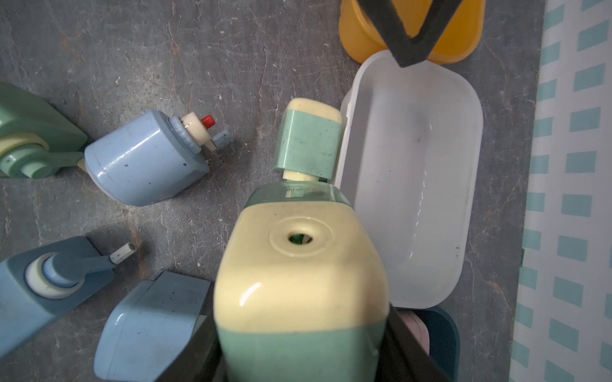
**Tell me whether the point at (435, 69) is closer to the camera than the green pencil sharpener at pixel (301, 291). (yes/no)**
no

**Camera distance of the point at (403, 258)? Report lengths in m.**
That's 0.298 m.

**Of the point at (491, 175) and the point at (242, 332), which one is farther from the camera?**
Farther: the point at (491, 175)

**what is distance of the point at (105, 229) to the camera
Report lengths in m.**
It's roughly 0.228 m from the lens.

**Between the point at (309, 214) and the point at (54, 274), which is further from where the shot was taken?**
The point at (54, 274) sits farther back.

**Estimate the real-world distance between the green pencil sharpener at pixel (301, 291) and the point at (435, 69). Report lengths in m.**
approx 0.280 m

